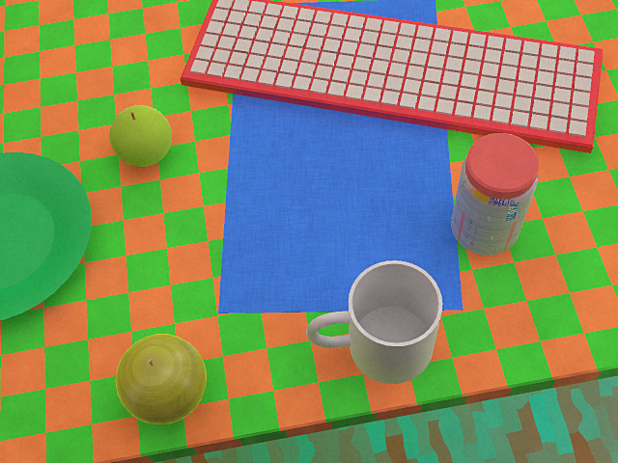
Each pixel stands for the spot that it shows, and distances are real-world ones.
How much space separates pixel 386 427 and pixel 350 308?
768mm

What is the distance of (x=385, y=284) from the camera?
2.324 ft

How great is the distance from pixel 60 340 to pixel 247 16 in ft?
1.339

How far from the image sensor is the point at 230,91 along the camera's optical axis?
0.881m

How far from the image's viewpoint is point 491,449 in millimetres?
1345

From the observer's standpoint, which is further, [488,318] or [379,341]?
[488,318]

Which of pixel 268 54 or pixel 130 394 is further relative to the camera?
pixel 268 54

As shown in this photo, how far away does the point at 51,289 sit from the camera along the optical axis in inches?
30.05

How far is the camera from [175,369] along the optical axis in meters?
0.668

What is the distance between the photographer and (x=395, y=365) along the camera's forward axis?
67.8 cm

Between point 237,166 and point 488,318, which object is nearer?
point 488,318

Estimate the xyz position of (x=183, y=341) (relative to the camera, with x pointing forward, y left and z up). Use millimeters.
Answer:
(693, 106, -93)

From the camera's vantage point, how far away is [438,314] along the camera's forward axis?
2.136 feet

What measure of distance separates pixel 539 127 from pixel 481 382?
0.889ft

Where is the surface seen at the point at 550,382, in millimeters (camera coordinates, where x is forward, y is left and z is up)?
(723, -213, -133)

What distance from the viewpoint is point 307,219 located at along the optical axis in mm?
805

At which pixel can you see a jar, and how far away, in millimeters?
(494, 193), 680 millimeters

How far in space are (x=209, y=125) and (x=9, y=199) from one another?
0.216 metres
